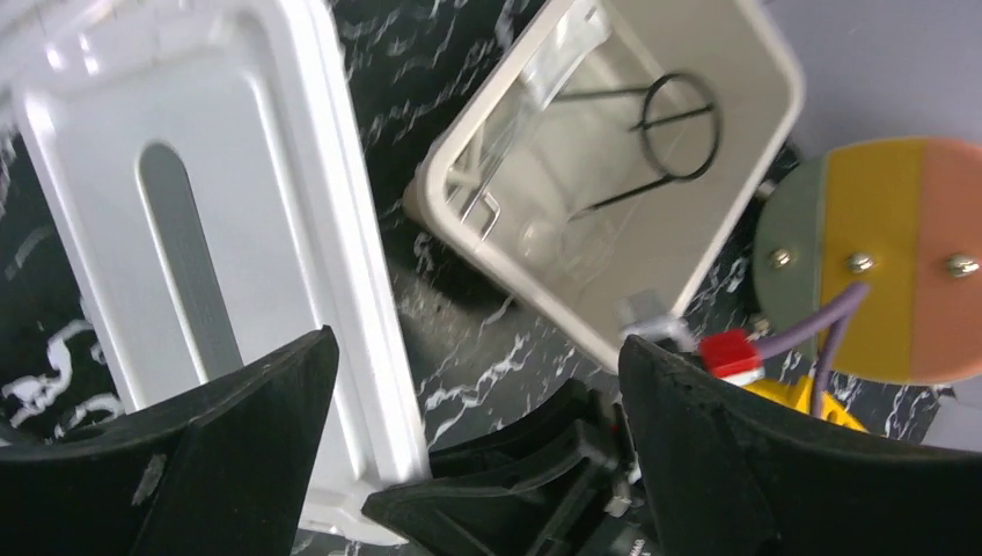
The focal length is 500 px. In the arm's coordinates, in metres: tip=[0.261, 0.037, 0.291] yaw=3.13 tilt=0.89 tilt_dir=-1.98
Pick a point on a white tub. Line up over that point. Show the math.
White tub: at (753, 151)
Going straight down, the gripper lands at: (389, 307)
Error right in the picture ≈ 0.310 m
Error up in the picture ≈ 0.106 m
Picture right, in the arm's axes = (cos(yaw), sin(yaw)) = (cos(3.13), sin(3.13)) = (-1.000, 0.012)
Picture up, in the arm's axes = (-sin(yaw), cos(yaw)) = (-0.012, -1.000)
Move = error right × picture right + error up × picture up = 0.310 × (-1.000, 0.012) + 0.106 × (-0.012, -1.000) = (-0.311, -0.102) m
New position = tip + move = (0.261, 0.037) + (-0.311, -0.102) = (-0.050, -0.065) m
Length of the move = √((-0.311)² + (-0.102)²) = 0.327 m
Lined up already (within 0.02 m)? 0.327 ≥ 0.02, so no
